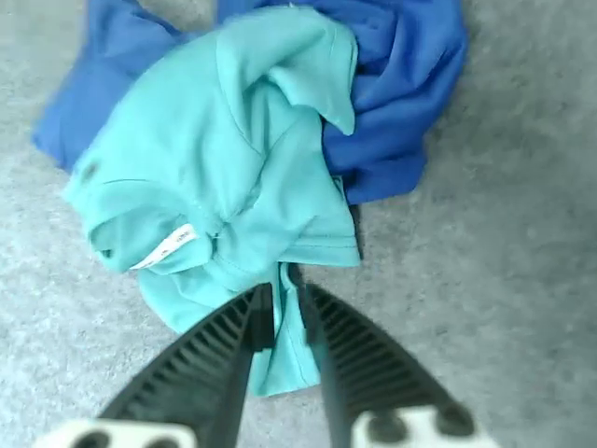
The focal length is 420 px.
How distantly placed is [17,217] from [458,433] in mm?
331

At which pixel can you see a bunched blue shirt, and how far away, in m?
[401, 84], 0.216 m

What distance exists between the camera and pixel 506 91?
0.243 m

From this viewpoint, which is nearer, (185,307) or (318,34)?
(318,34)

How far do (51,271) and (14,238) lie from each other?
39 mm

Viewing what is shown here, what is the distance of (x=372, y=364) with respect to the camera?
9.4 cm

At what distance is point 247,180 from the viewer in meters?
0.197

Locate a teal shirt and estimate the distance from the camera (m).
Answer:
[215,177], 0.201 m

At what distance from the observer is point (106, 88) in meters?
0.224

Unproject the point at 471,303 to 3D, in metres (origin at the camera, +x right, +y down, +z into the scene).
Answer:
(0.101, 0.045, 0.244)

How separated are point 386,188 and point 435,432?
181mm

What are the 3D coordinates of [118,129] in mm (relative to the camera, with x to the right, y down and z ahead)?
(-86, -46, 204)

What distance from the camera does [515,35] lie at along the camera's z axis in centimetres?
24.3

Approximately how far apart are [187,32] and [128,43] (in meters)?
0.055

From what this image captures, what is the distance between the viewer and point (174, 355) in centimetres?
9.8

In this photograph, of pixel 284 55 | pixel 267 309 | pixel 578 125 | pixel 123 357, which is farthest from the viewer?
pixel 123 357

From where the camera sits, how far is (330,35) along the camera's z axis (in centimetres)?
21.6

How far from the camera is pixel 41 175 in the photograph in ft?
0.993

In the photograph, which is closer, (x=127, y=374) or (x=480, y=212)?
(x=480, y=212)
